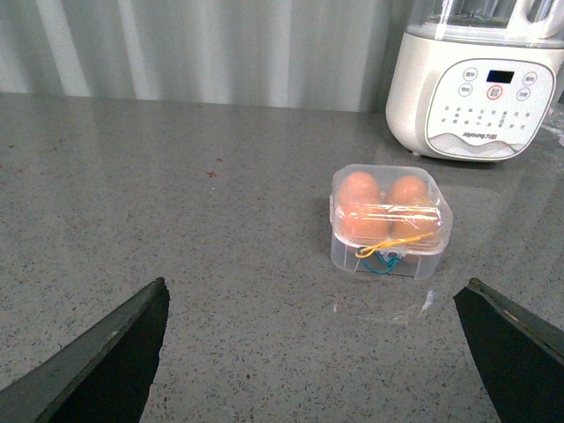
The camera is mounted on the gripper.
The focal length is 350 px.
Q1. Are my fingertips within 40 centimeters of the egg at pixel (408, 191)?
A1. yes

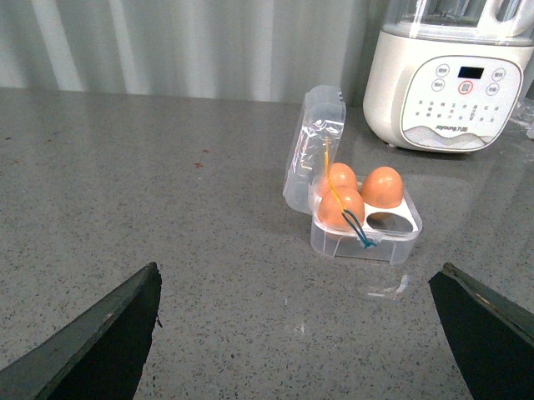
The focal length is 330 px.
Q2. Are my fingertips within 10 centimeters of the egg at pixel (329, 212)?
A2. no

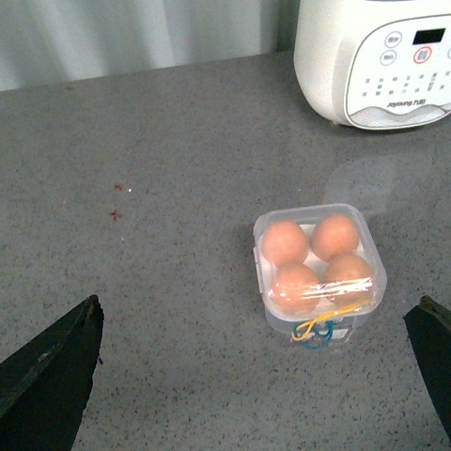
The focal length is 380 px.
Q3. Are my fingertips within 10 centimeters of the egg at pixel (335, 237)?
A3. no

